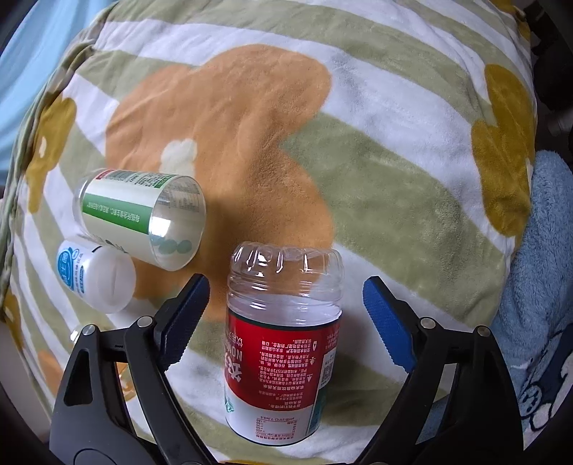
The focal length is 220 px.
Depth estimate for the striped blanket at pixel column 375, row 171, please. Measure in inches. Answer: about 5.3 in
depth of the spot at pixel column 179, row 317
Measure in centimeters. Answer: about 7.7 cm
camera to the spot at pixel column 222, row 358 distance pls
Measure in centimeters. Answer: about 14.3 cm
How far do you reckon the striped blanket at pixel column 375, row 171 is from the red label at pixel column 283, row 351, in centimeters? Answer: about 11.9 cm
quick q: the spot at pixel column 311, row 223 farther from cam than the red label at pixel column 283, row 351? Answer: yes
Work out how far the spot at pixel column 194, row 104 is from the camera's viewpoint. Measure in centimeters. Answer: about 16.5 cm
